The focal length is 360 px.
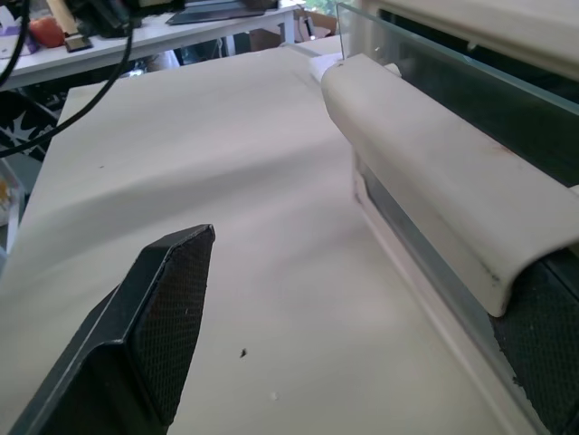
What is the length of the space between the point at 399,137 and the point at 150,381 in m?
0.103

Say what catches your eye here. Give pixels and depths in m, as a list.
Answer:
- long white bar handle (434,190): 0.100 m

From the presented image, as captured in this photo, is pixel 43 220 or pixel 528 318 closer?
pixel 528 318

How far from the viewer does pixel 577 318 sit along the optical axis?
0.198 feet

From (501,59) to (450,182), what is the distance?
6.4cm

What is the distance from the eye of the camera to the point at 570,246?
0.236 ft

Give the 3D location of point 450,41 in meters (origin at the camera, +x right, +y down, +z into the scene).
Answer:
(0.069, -0.074, 0.148)

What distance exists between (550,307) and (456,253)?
2.9 cm

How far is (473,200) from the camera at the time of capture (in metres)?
0.089

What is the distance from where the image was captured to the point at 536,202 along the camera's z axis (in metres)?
0.079

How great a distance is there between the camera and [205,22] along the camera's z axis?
3.460 ft

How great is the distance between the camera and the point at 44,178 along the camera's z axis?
17.83 inches

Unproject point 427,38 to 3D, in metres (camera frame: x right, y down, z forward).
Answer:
(0.064, -0.080, 0.159)

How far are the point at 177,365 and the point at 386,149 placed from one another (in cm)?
9.5

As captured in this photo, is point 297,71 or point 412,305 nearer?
point 412,305

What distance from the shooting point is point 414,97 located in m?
0.140

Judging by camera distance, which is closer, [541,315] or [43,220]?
[541,315]

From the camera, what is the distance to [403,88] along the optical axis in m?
0.148
